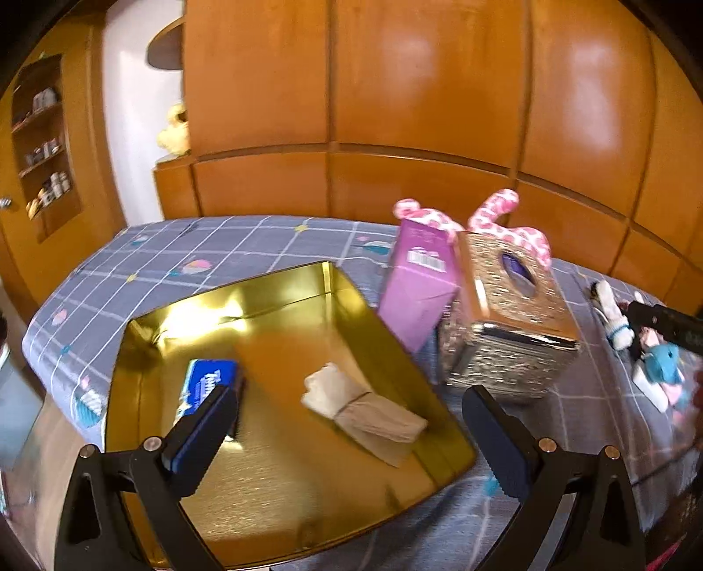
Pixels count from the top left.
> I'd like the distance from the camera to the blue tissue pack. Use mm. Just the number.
223
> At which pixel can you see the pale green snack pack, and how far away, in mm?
Not visible
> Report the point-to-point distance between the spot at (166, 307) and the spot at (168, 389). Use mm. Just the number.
104
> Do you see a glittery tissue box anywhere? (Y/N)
Y
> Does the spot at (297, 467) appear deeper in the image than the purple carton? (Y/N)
N
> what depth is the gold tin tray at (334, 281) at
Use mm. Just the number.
353
